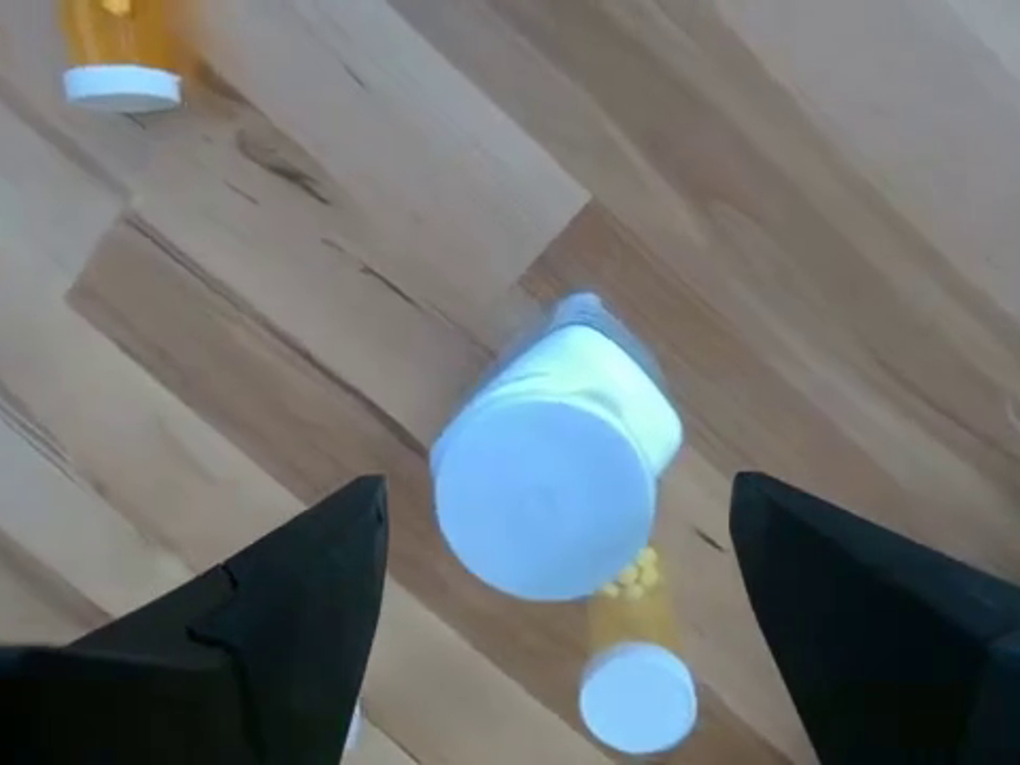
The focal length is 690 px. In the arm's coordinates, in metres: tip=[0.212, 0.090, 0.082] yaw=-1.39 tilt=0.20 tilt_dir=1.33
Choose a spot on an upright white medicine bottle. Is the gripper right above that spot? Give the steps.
Upright white medicine bottle: at (553, 479)
Where the gripper would land: (572, 489)
Error right in the image ≈ -0.003 m
Error up in the image ≈ 0.002 m
Image right, in the arm's axes = (cos(yaw), sin(yaw)) = (cos(-1.39), sin(-1.39)) = (0.180, -0.984)
Image up, in the arm's axes = (-sin(yaw), cos(yaw)) = (0.984, 0.180)
Move = error right * image right + error up * image up = -0.003 * (0.180, -0.984) + 0.002 * (0.984, 0.180) = (0.001, 0.003) m
Goal = tip + move = (0.212, 0.090) + (0.001, 0.003) = (0.213, 0.093) m
Length of the move = sqrt(0.001^2 + 0.003^2) = 0.003 m
Lined up (within 0.02 m)? 0.003 < 0.02, so yes
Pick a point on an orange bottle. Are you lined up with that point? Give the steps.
Orange bottle: at (630, 659)
Where the gripper would land: (572, 489)
Error right in the image ≈ 0.012 m
Error up in the image ≈ -0.056 m
Image right, in the arm's axes = (cos(yaw), sin(yaw)) = (cos(-1.39), sin(-1.39)) = (0.180, -0.984)
Image up, in the arm's axes = (-sin(yaw), cos(yaw)) = (0.984, 0.180)
Move = error right * image right + error up * image up = 0.012 * (0.180, -0.984) + (-0.056) * (0.984, 0.180) = (-0.053, -0.022) m
Goal = tip + move = (0.212, 0.090) + (-0.053, -0.022) = (0.159, 0.068) m
Length of the move = sqrt((-0.053)^2 + (-0.022)^2) = 0.057 m
Lined up (within 0.02 m)? 0.057 >= 0.02, so no
